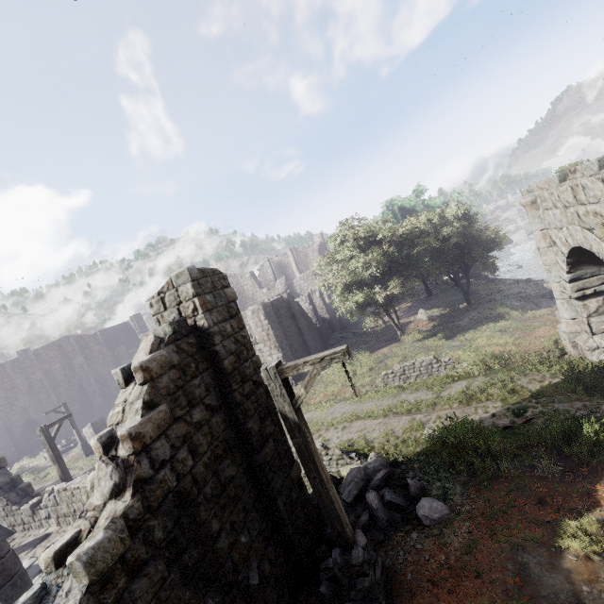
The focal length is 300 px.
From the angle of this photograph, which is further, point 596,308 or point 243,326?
point 596,308

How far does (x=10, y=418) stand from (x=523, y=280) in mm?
57966

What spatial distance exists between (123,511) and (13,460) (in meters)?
45.5

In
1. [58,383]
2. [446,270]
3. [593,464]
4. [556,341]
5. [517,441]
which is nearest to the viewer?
[593,464]

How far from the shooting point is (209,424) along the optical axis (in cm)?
582

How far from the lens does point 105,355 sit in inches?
1657

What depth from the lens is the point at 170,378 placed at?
211 inches

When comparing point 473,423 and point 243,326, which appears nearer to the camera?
point 243,326

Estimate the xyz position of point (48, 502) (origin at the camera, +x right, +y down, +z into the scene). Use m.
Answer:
(-8.38, 6.64, 9.99)

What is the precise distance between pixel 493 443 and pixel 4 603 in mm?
11746

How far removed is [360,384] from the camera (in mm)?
15938

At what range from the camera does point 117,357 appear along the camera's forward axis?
43.0 m

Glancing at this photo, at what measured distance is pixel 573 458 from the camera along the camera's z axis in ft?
21.8

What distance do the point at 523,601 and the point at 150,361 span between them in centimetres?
679

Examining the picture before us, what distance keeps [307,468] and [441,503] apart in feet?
12.6

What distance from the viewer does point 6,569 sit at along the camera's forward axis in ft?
21.5

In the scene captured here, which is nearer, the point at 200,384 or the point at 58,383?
the point at 200,384

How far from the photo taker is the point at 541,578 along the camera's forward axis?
15.9 feet

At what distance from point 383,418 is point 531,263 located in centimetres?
5031

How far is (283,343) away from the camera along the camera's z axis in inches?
801

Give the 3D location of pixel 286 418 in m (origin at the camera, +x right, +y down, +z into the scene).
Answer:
(-0.27, 2.01, 5.21)

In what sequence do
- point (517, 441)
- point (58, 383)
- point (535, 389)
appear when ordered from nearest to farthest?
point (517, 441) → point (535, 389) → point (58, 383)

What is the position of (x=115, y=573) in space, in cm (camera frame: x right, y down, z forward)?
(-224, 326, 363)
